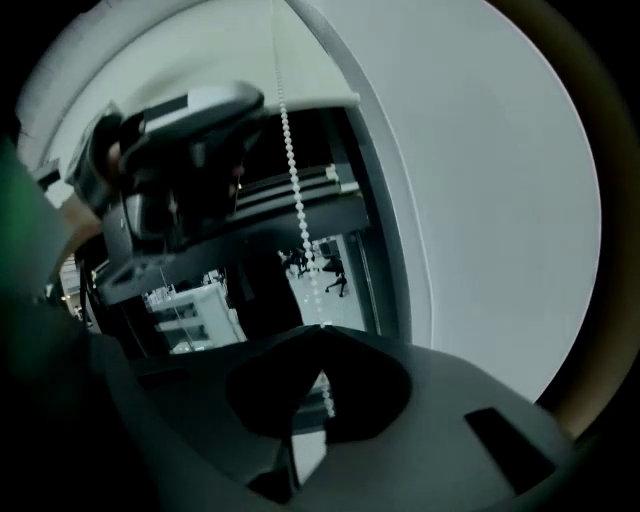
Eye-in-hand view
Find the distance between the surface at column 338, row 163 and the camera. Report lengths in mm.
248 mm, roughly.
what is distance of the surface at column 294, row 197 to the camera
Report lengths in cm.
The depth is 24.9 cm.
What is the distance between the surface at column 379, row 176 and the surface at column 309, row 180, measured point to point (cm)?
Straight line: 12.1 cm.
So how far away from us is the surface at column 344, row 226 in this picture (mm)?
Around 278 mm.
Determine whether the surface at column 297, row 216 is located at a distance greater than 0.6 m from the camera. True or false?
false
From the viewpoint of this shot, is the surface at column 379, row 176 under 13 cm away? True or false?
false
